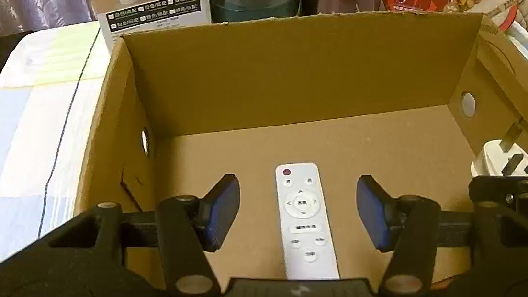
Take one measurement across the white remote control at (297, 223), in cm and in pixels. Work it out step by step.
True size ≈ 3.9 cm
Edges: (280, 226), (328, 219)
Size in pixels = √((328 - 280)² + (226 - 219)²) = 49 px
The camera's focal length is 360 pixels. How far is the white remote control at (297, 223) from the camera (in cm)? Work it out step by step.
Distance = focal length · true size / size in pixels = 360 · 3.9 / 49 = 28.7 cm
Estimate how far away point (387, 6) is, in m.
0.491
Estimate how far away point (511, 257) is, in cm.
6.0
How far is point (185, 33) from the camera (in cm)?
26.3
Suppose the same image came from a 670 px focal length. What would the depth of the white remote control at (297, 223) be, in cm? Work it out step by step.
Distance = focal length · true size / size in pixels = 670 · 3.9 / 49 = 53.3 cm
